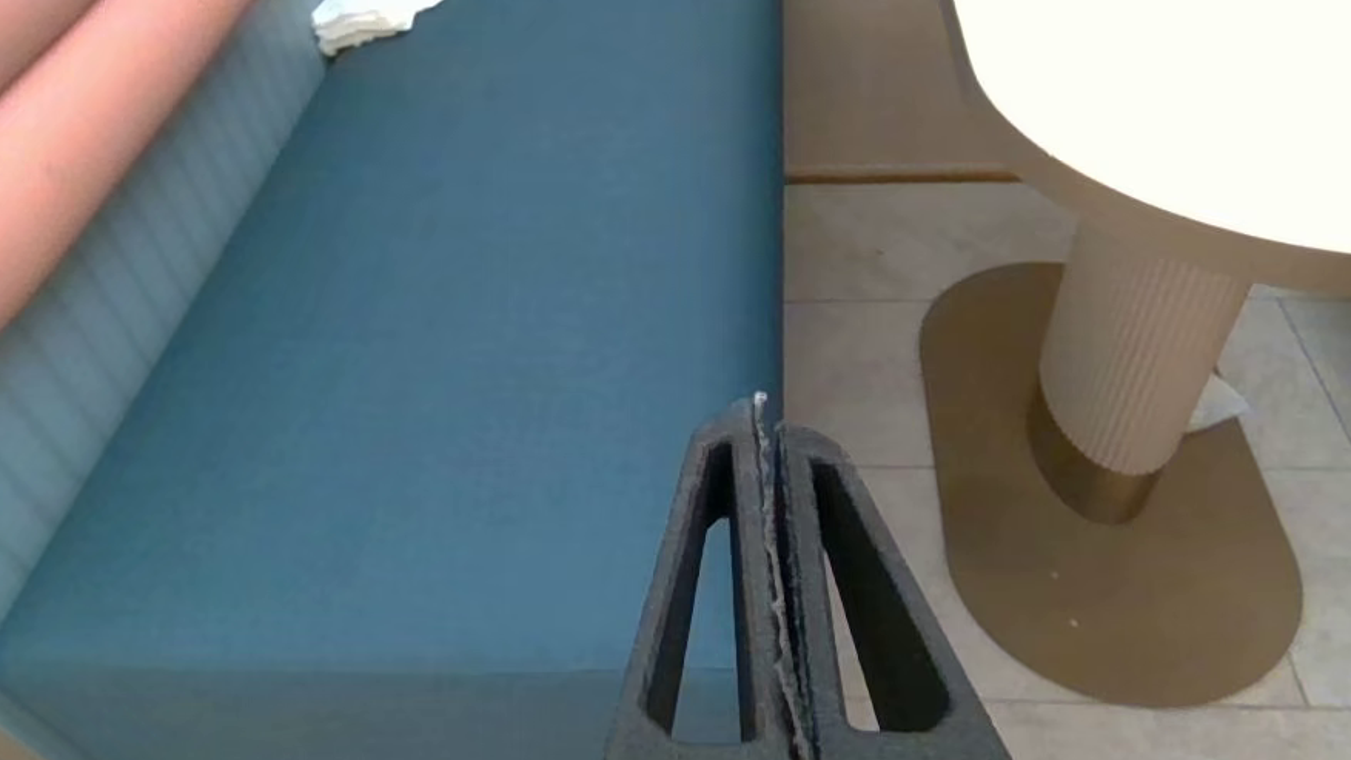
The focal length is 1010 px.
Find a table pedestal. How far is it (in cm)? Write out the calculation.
Pixel: (1120, 558)
Endpoints: (1069, 263), (1148, 704)
Apparent size = √((1148 - 1069)² + (704 - 263)²) = 448 px
Real size ≈ 46.2 cm
Depth = focal length · real size / apparent size = 1010 · 46.2 / 448 = 104.2 cm
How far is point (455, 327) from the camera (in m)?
0.770
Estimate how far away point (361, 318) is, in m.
0.786
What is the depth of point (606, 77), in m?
1.006
